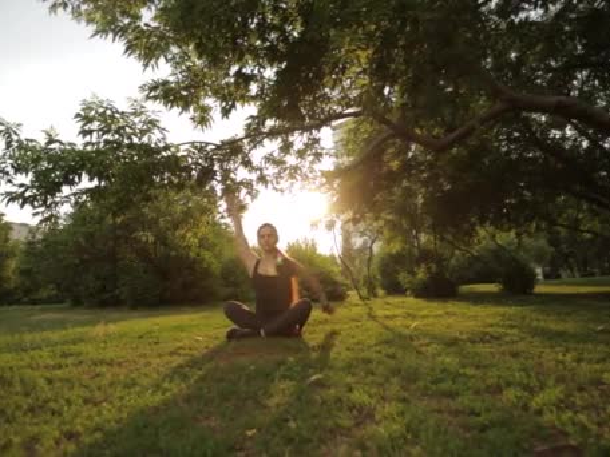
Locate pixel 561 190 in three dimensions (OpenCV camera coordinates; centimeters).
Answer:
(953, -142, 1471)

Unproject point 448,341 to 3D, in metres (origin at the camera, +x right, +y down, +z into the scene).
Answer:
(2.21, 1.74, 6.06)

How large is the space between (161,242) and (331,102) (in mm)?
13345

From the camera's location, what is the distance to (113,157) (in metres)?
5.77

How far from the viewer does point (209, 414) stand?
3290 millimetres

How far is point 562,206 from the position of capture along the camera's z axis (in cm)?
1847

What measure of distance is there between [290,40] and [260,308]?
4.66 metres

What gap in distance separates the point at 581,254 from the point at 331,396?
1849 inches

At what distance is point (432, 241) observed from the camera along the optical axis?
17.1 metres

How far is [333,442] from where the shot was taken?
8.98 ft

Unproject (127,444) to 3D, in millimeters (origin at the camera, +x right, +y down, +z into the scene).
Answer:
(-1233, 1501, 2691)

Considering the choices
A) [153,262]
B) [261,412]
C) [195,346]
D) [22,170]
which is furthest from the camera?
[153,262]

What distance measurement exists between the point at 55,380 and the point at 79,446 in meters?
2.22

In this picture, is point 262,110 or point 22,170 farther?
point 262,110

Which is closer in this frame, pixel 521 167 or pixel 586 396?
pixel 586 396

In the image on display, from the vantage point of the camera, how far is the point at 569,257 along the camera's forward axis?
48.9 m

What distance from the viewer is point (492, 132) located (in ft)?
41.2

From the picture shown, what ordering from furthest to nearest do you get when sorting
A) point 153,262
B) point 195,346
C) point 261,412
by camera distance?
point 153,262 → point 195,346 → point 261,412

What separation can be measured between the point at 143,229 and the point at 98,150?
13.0m

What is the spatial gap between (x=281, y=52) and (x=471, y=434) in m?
6.15

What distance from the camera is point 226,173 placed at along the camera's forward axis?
24.0ft

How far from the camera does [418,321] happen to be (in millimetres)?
8498

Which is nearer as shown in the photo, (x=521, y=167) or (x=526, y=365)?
(x=526, y=365)
